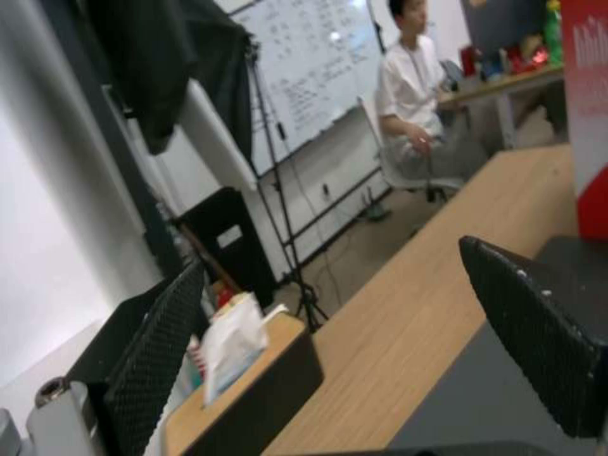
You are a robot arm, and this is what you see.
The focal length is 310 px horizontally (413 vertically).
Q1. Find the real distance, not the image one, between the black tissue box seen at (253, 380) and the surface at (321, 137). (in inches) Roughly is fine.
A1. Estimated: 96 in.

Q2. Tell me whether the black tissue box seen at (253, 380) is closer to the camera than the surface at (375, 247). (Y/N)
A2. Y.

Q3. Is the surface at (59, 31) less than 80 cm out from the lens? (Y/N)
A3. Y.

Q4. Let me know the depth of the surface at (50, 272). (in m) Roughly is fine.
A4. That's 0.38 m.

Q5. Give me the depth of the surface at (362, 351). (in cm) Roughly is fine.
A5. Maybe 49 cm.

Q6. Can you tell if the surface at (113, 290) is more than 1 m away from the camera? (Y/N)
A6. N.

